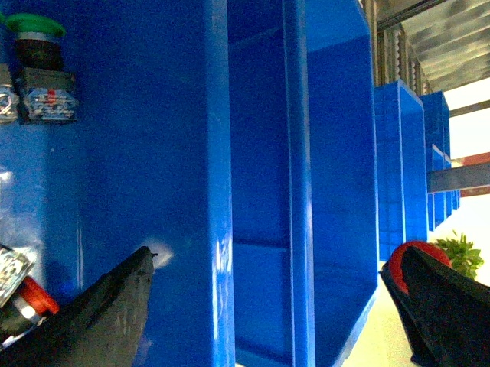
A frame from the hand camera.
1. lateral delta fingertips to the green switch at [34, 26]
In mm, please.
The lateral offset of the green switch at [34, 26] from the gripper fingertips is 157 mm left.
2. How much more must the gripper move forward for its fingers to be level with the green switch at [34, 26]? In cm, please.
The approach depth from the fingertips to the green switch at [34, 26] is about 16.5 cm.
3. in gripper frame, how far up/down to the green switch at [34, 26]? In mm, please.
The gripper's vertical error to the green switch at [34, 26], expressed in its own frame, is 61 mm up.
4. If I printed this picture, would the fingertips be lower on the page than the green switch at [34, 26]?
Yes.
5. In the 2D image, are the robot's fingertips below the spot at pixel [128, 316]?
No.
